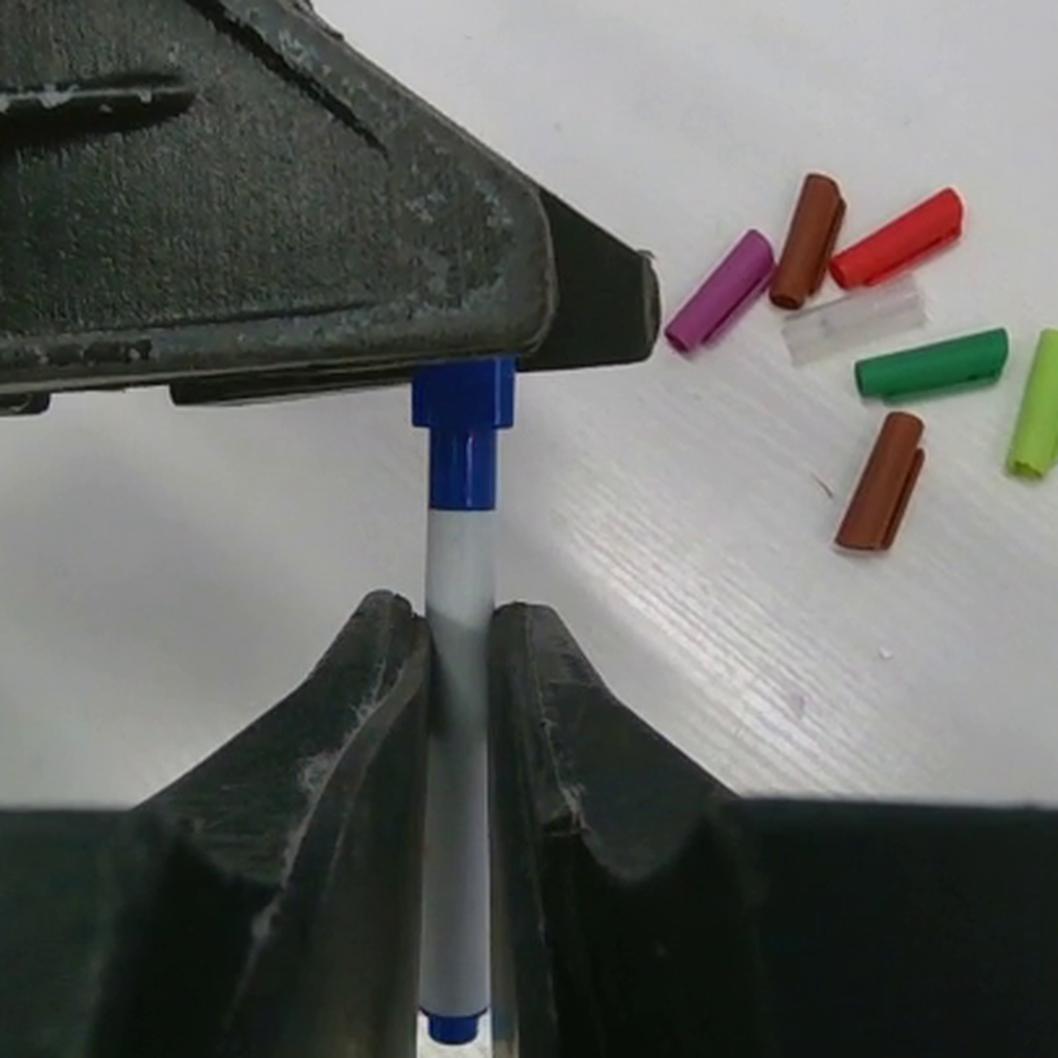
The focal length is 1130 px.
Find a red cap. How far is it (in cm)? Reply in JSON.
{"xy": [921, 235], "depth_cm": 32.8}
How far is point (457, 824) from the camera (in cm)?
13.9
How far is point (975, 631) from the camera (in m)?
0.301
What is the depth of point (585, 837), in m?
0.073
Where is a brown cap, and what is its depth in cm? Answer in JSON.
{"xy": [897, 459], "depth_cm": 31.0}
